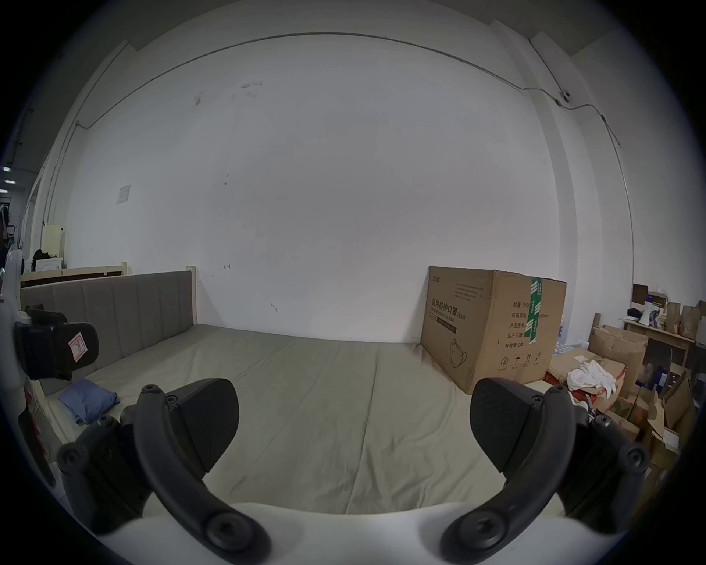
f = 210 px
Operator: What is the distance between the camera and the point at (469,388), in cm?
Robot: 67.8 centimeters
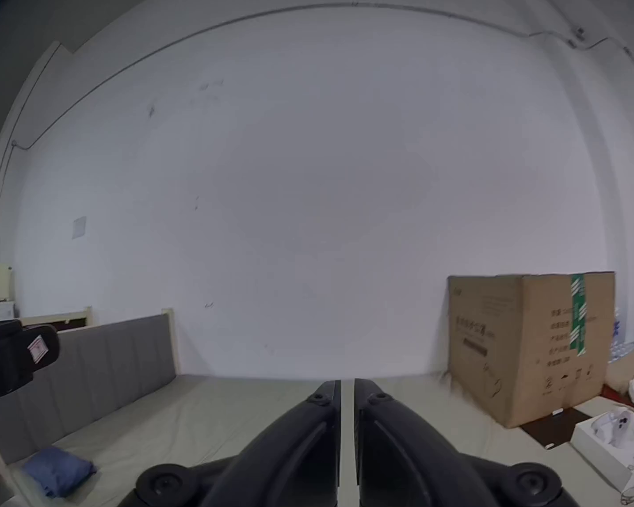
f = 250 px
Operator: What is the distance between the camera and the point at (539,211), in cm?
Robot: 108.8 centimeters
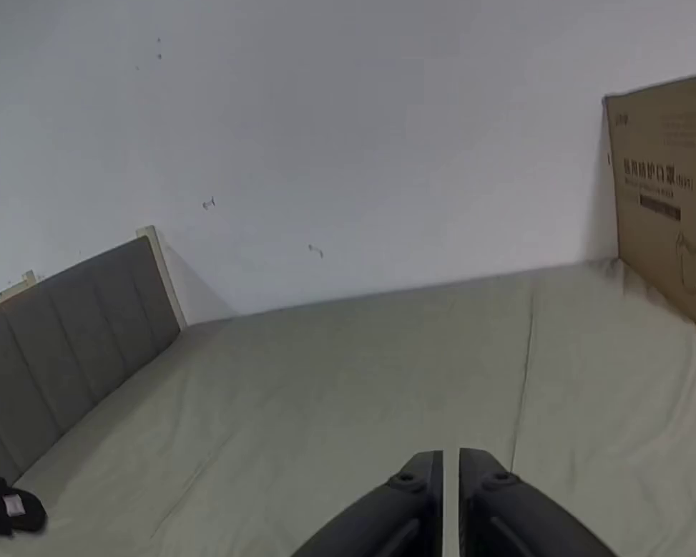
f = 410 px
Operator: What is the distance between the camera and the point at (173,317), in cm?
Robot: 139.2 centimeters
